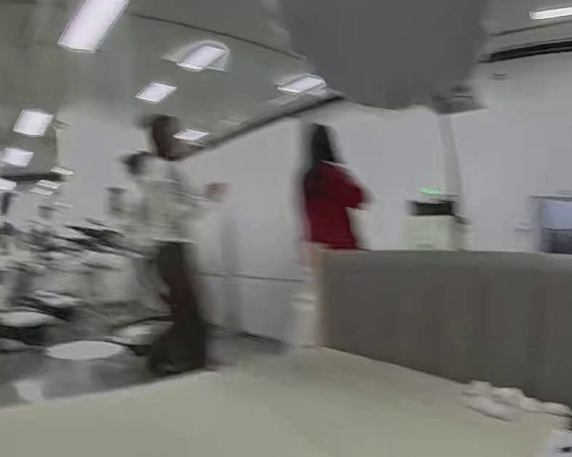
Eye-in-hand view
<question>From the camera's point of view, is the spot at pixel 453,284 or the spot at pixel 254,161 farther away?</question>
<answer>Farther: the spot at pixel 254,161</answer>
<question>Estimate depth: the spot at pixel 275,293.</question>
<answer>Approximately 11.2 feet.</answer>
<question>Please estimate how far the spot at pixel 254,161 lies from the spot at pixel 418,353.</question>
<answer>That's roughly 8.5 feet.</answer>
<question>Please tell me the depth of the spot at pixel 252,205 as seen from the camera.</question>
<answer>Roughly 11.8 feet from the viewpoint.</answer>
